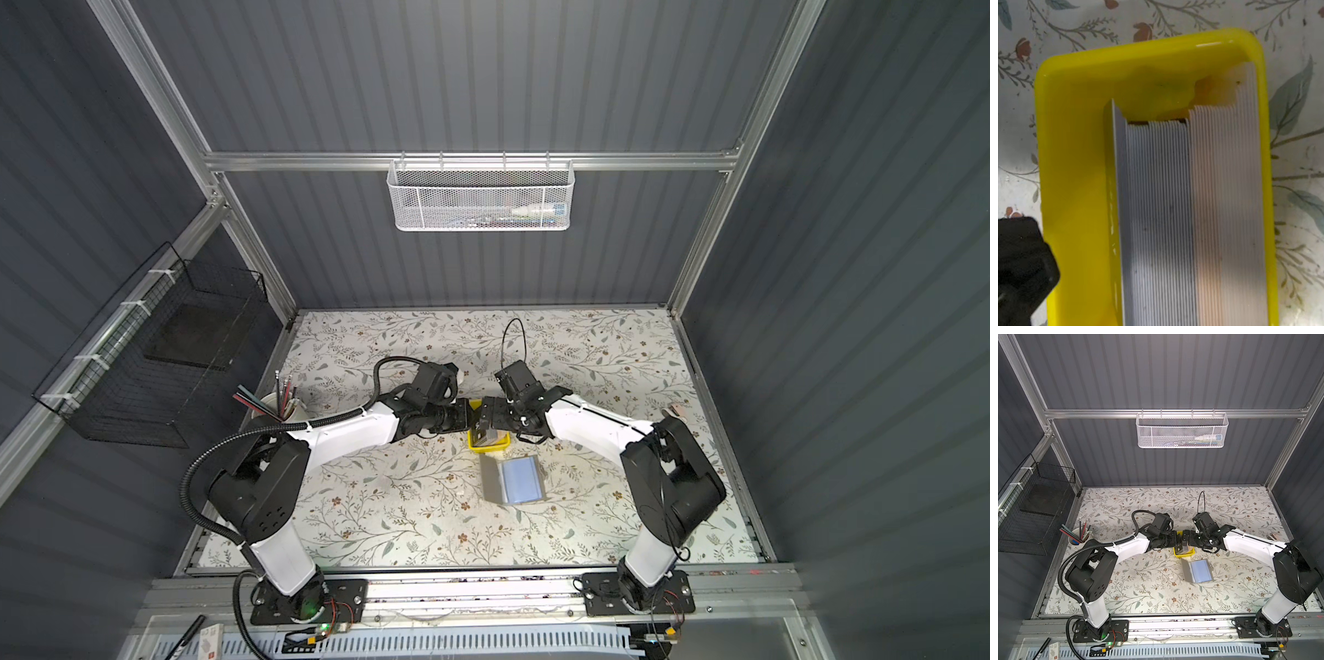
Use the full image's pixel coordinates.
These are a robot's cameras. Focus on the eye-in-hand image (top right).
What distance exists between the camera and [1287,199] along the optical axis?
0.488 ft

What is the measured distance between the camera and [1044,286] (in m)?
0.12

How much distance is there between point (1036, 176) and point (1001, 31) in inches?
3.21

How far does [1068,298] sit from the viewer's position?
16.2 cm

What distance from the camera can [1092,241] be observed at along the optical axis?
0.544 ft

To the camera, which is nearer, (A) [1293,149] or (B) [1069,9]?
(A) [1293,149]

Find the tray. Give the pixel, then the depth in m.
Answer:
(1072,196), 0.157 m

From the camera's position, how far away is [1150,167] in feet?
0.42

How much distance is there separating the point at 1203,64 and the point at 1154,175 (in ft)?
0.14

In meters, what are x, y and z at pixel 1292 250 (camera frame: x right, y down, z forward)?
(0.056, 0.034, 0.150)

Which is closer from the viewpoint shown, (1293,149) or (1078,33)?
(1293,149)

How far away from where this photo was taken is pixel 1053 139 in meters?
0.15

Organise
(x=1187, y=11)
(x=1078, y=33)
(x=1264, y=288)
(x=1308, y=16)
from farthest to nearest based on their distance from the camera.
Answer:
(x=1078, y=33)
(x=1187, y=11)
(x=1308, y=16)
(x=1264, y=288)

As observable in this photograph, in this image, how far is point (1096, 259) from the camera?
169 mm

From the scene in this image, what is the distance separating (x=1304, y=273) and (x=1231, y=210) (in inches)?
2.29

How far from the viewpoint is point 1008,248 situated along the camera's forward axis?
0.12 metres

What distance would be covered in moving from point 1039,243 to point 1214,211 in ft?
0.19

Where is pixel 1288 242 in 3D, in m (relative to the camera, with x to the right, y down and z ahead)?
(0.055, 0.031, 0.151)
